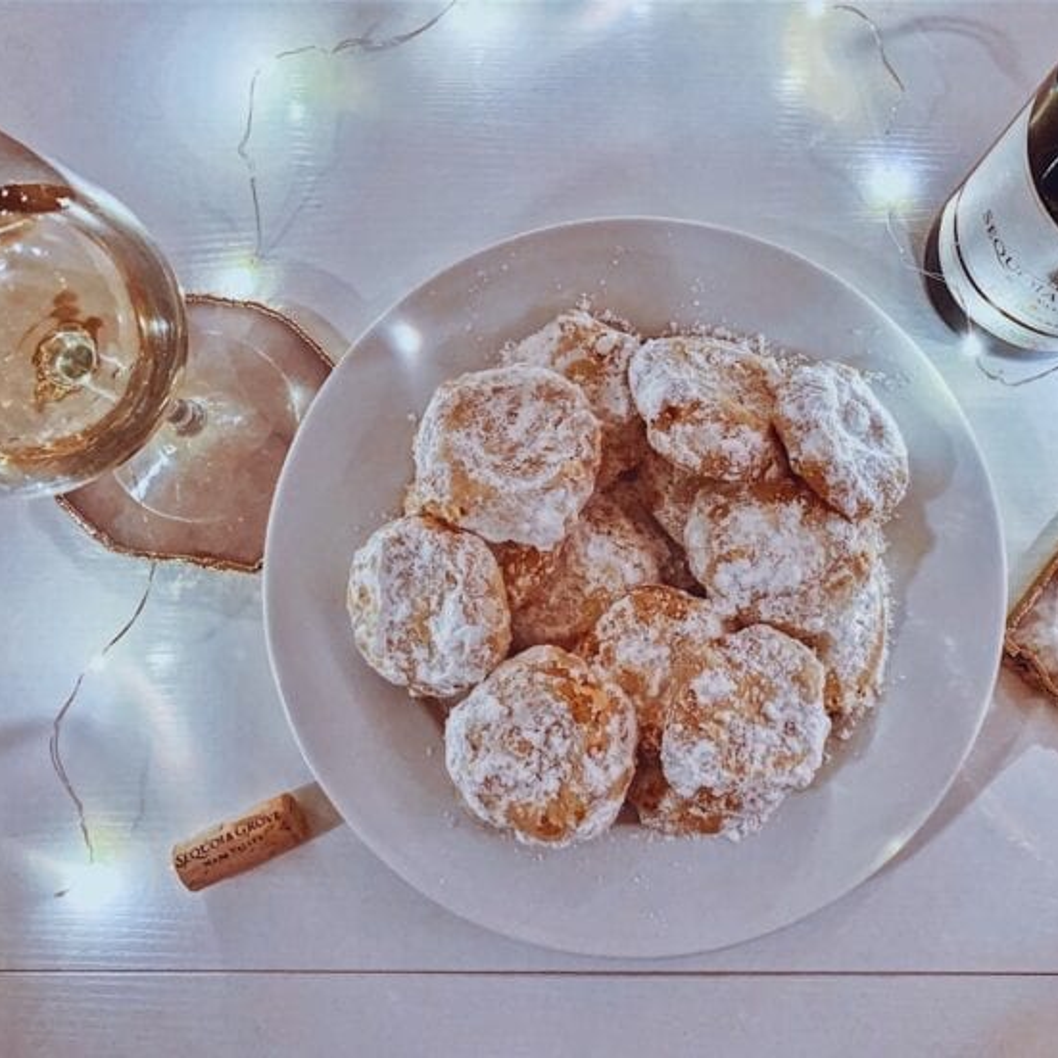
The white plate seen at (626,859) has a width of 10 inches.
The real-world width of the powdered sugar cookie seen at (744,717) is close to 2 inches.
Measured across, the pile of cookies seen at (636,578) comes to 6 inches.
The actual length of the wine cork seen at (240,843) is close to 2 inches.
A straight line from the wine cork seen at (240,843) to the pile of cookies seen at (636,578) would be 6 inches long.
